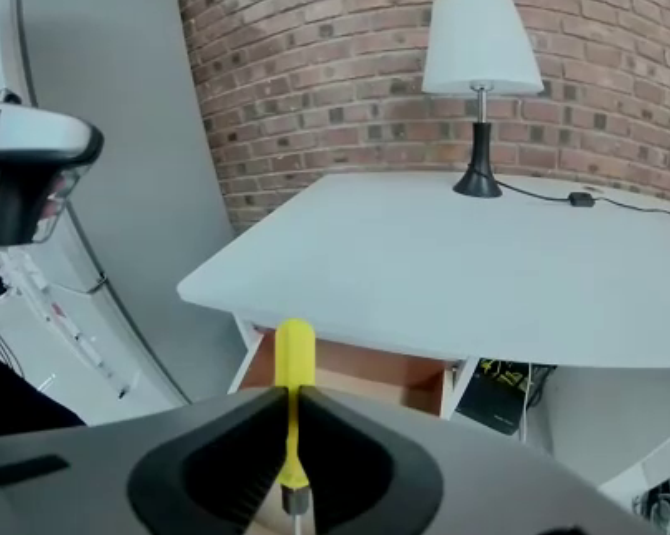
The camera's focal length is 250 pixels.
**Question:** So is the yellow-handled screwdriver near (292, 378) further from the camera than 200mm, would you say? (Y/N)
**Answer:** N

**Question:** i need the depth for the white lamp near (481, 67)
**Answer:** Roughly 292mm from the viewpoint.

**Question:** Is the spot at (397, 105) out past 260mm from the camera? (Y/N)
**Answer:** Y

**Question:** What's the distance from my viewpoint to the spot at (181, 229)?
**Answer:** It's roughly 653mm from the lens.

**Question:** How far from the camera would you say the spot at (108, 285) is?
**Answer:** Roughly 434mm from the viewpoint.

